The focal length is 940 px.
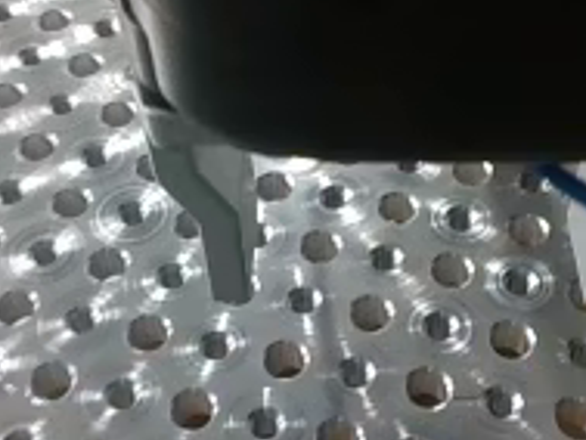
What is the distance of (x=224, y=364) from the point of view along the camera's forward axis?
0.607ft

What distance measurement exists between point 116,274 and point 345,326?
50 millimetres

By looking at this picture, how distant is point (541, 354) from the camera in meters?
0.18

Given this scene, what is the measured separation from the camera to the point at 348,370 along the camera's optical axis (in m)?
0.18

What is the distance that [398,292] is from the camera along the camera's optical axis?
19.2cm

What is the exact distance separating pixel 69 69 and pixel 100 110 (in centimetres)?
1.8

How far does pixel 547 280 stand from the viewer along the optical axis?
19.1 cm

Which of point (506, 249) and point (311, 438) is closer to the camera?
point (311, 438)

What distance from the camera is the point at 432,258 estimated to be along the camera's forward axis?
197mm

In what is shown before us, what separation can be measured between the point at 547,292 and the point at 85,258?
0.318ft

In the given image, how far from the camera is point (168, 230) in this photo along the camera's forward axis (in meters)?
0.21

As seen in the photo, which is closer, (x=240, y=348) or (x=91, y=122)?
(x=240, y=348)

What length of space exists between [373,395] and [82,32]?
0.13 m

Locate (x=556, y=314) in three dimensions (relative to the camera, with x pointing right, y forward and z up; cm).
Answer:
(5.3, 18.7, -1.9)

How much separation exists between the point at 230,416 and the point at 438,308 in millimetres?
47

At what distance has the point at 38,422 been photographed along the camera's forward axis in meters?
0.18

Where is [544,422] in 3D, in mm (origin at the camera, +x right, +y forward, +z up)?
(47, 172, -38)

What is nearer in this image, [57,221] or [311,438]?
[311,438]

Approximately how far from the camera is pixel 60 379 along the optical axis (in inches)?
7.36

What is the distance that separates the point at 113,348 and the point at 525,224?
9.0 cm

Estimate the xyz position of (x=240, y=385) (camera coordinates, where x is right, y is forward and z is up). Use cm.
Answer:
(-1.0, 18.2, -3.2)

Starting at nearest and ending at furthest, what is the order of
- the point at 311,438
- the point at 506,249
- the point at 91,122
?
the point at 311,438, the point at 506,249, the point at 91,122

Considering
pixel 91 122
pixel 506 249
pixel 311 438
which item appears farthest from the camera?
pixel 91 122
